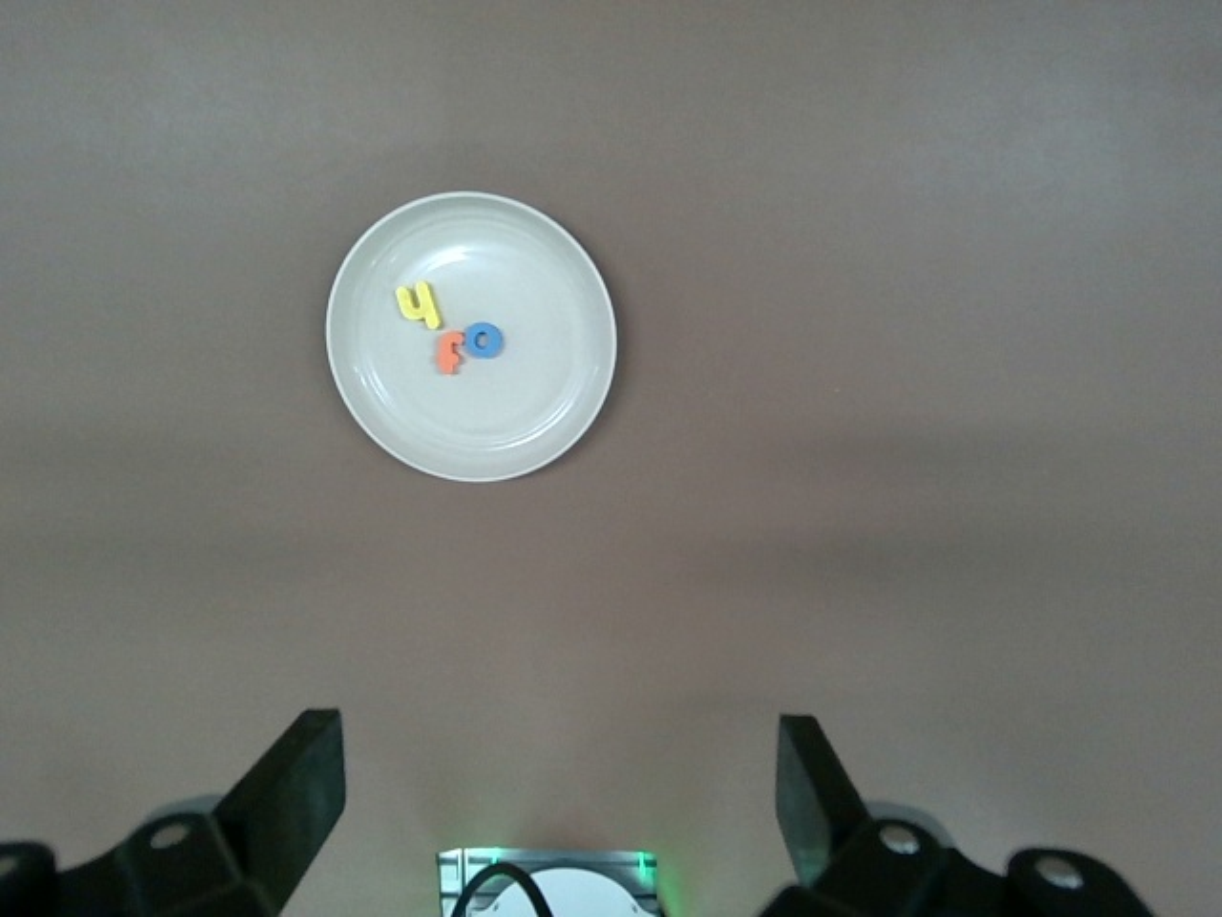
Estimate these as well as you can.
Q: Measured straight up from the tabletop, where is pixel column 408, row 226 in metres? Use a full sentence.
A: Pixel column 408, row 226 is 0.015m above the tabletop.
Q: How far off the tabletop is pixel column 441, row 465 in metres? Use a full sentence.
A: Measured up from the tabletop, pixel column 441, row 465 is at 0.019m.
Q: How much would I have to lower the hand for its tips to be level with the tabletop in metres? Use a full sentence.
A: The tool tip's height over the tabletop is 0.398m.
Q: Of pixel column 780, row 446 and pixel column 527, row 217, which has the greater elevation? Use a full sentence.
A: The one that's higher is pixel column 527, row 217.
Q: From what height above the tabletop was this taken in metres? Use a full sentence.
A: The lens's height over the tabletop is 0.539m.
